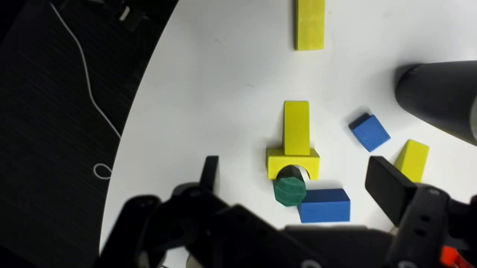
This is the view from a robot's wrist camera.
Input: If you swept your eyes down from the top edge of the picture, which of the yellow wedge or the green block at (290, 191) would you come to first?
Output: The yellow wedge
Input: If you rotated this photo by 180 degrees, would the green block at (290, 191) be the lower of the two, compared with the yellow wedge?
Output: No
